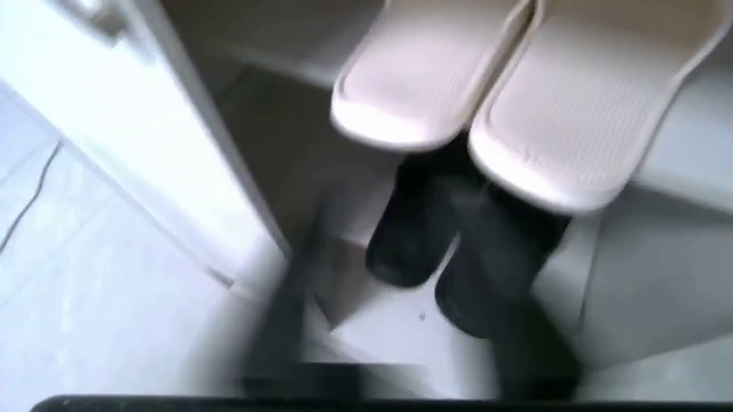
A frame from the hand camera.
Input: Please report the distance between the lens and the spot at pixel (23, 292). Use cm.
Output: 89.3
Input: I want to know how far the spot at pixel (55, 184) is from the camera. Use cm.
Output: 106.7
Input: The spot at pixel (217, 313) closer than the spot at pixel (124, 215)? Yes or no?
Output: yes
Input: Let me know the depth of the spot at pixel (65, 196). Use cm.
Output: 104.2
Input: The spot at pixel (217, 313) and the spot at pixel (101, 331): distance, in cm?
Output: 26.2
